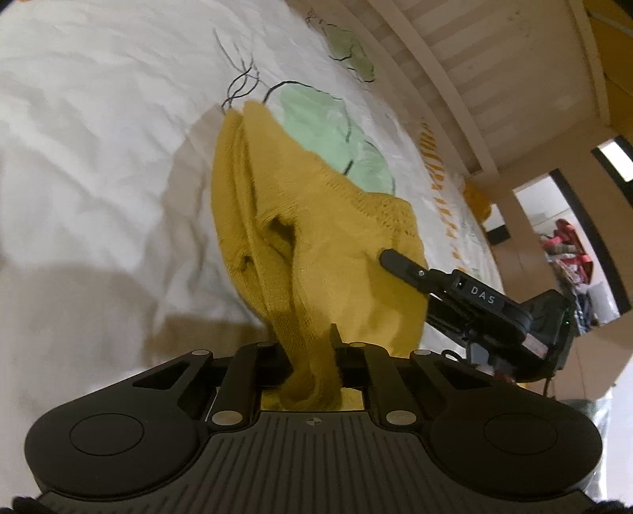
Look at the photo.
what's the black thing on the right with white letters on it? it's a black device or attachment marked "das", sitting beside the gripper.
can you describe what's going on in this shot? a black two-jaw gripper has hold of a mustard knitted item over white bedding with green and black designs. the view is tilted, with pale walls and a ridged white surface off to the upper right. a pile of reddish stuff shows through an opening or reflection on the right.
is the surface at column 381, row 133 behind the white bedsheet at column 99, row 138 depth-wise yes
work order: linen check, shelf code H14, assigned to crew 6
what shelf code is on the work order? H14
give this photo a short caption gripper holding a yellow knit over a bed
